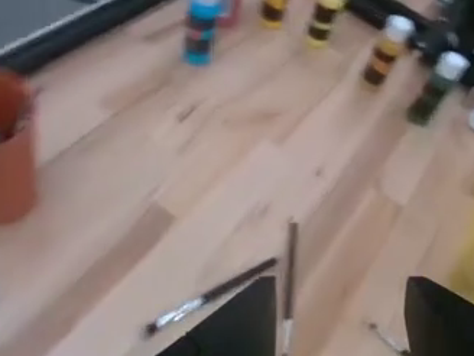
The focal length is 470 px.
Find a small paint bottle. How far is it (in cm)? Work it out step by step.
Location: (399, 25)
Endpoints: (370, 85), (403, 18)
Apparent size = √((403 - 370)² + (85 - 18)²) = 75 px
Actual size ≈ 9.6 cm
Distance = focal length × actual size / apparent size = 470 × 9.6 / 75 = 60.2 cm
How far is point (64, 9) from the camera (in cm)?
178.7
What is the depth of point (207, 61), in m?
0.573
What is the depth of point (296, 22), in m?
0.683
